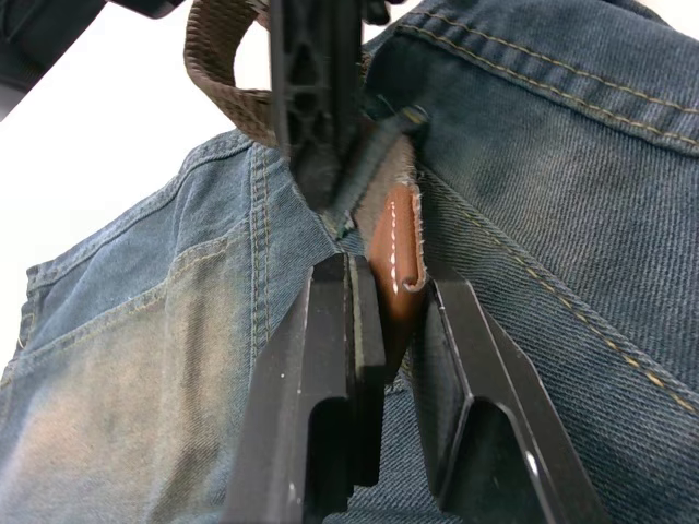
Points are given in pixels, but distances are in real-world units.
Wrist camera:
| d(the point at (202, 467), the point at (105, 304)) | 0.133 metres |
| depth to the point at (284, 51) | 0.113 metres |
| camera range gap the point at (105, 304) over the point at (454, 329) | 0.176 metres |
| range offset the point at (137, 340) behind the point at (202, 467) | 0.057 metres |
| distance camera to the point at (73, 371) | 0.233 metres |
| depth at the point at (329, 100) | 0.125 metres |
